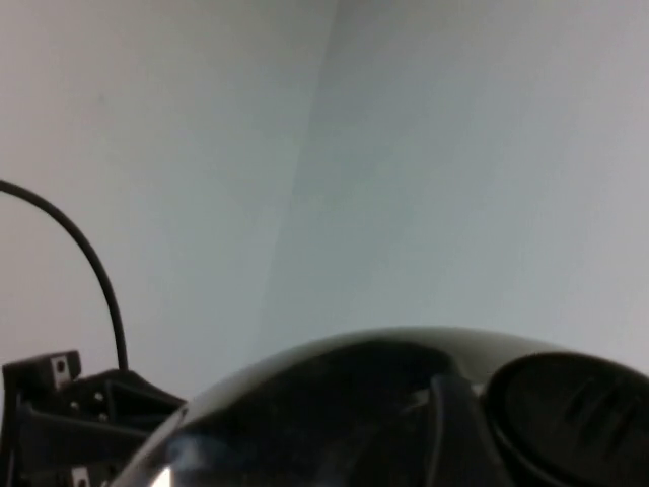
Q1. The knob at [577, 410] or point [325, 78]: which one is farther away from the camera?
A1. It's point [325, 78].

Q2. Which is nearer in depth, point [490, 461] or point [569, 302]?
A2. The nearer one is point [490, 461].

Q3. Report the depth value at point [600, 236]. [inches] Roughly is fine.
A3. 23 in or so.

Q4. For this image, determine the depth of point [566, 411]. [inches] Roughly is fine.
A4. Maybe 4 in.

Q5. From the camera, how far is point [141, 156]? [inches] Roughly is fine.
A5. I'd estimate 29 in.

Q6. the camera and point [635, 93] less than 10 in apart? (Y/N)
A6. N.

